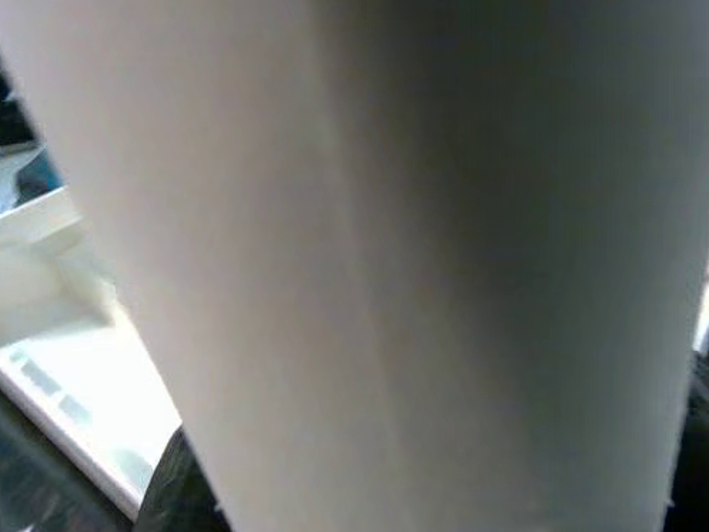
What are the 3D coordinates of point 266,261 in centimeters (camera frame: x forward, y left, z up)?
(4.7, 0.7, 0.0)

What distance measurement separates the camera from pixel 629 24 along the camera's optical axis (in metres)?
0.037

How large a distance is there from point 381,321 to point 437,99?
18mm

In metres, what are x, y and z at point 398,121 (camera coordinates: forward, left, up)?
(0.040, -0.003, 0.010)

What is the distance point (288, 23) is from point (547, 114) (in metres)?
0.019

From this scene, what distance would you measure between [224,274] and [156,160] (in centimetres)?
1.1

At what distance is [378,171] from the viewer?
0.042 meters

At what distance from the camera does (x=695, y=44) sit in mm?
39

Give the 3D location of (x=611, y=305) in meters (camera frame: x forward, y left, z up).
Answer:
(0.049, -0.022, -0.003)

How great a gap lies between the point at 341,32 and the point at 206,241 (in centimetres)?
2.1

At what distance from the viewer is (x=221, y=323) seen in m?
0.052

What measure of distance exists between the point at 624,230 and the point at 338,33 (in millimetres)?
27

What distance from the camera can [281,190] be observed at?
4.4cm

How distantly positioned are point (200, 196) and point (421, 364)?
0.023 meters

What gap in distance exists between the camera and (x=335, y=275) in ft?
0.152

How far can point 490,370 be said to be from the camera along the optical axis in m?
0.050

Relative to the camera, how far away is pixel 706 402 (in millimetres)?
64

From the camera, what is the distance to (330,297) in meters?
0.047
